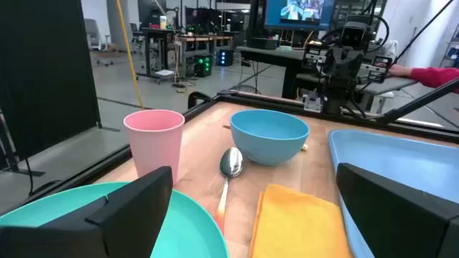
The lateral shift required before the jaws line up with the spoon near (232, 158) is 1.0 cm to the left.
The end effector points straight at the yellow napkin near (298, 226) after shifting 7.4 cm to the right and 15.8 cm down.
In the pointing direction, the distance still to close between the jaws and the plate near (190, 237) is 10.8 cm.
The left/right gap between the gripper fingers and the plate near (190, 237) measures 5.7 cm to the left.
